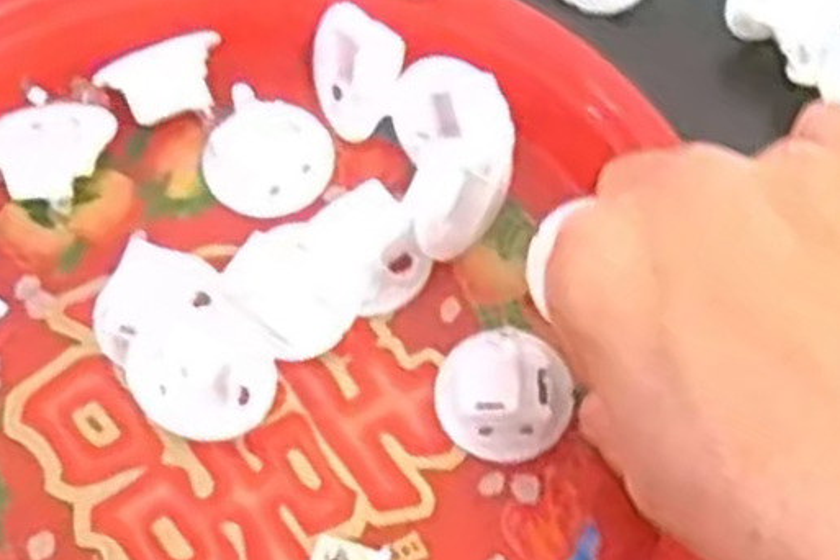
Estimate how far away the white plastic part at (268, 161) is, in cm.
32.3
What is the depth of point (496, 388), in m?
0.293
